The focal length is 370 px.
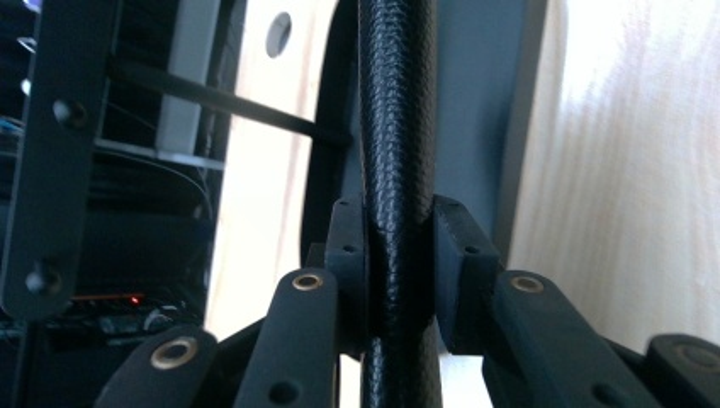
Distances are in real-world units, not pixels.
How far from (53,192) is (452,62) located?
0.758 ft

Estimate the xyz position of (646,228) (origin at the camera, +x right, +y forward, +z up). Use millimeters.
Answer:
(129, 165, -11)

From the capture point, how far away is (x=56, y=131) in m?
0.164

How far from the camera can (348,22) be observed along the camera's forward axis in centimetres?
29.1

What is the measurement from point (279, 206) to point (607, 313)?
0.284 m

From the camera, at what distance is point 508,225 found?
19.6cm

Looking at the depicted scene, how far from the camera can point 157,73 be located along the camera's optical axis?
19.6 centimetres

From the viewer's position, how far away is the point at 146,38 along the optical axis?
5.002 ft

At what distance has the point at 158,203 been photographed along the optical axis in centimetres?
165.3

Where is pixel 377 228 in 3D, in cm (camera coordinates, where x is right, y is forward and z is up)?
(0.4, 9.5, -0.6)

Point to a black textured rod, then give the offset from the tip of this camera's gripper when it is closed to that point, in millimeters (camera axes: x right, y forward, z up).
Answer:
[399, 128], offset (1, -19, 27)

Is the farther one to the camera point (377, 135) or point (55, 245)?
point (55, 245)

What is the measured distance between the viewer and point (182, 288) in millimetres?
1766

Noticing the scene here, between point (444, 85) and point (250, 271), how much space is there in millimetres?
277

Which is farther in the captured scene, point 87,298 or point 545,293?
point 87,298

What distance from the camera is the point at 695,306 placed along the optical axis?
152mm

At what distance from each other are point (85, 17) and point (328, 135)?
158 millimetres

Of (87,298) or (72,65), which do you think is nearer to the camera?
(72,65)
